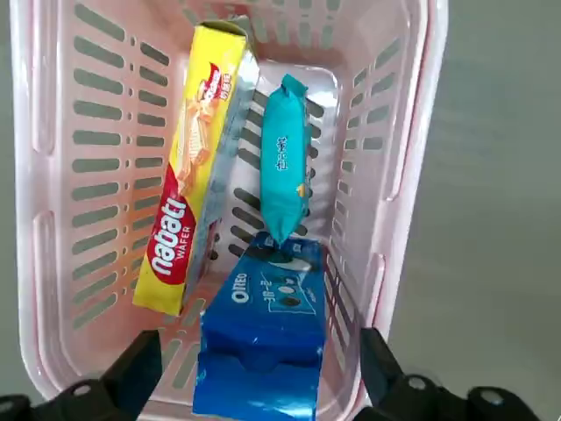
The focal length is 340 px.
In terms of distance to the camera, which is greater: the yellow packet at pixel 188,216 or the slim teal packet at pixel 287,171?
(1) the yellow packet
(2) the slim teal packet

2

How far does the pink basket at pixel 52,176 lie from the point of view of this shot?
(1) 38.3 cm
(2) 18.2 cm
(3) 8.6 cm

2

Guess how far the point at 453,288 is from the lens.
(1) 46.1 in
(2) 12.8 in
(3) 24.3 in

2

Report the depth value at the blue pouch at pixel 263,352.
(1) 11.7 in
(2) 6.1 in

2

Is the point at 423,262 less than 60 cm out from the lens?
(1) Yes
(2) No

1

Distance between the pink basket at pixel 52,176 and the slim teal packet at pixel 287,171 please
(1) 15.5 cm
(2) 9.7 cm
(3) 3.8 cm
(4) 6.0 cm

1

